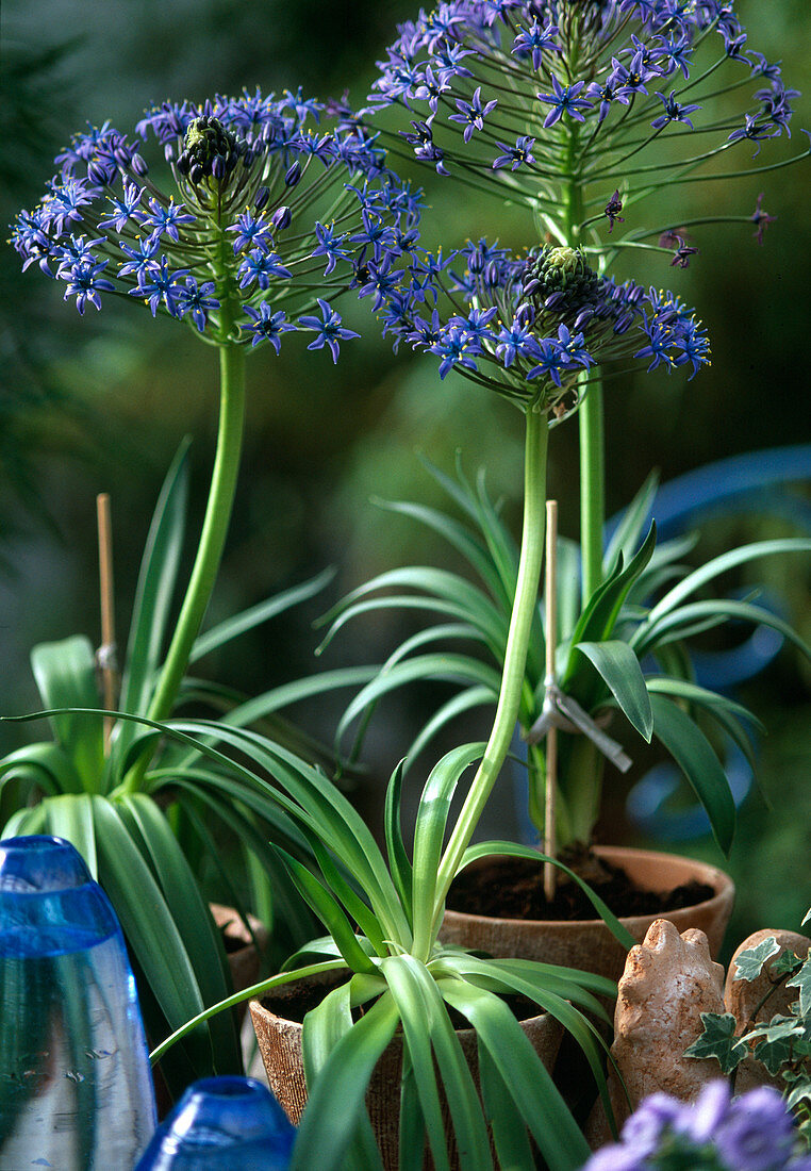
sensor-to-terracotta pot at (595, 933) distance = 68 cm
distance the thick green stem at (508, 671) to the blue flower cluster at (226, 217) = 21 cm
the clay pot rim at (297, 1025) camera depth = 59 cm
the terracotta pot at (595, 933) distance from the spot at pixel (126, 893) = 19 cm
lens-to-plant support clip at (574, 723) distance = 72 cm
